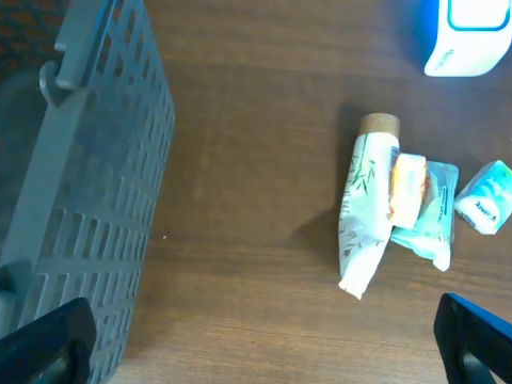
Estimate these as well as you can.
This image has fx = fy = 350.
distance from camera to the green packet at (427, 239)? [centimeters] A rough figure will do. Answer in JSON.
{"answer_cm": 38}

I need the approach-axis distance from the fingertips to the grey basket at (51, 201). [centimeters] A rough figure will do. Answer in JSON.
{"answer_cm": 8}

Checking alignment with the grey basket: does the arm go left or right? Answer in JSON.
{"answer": "left"}

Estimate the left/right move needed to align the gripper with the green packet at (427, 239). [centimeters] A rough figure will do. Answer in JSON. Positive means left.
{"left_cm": -17}

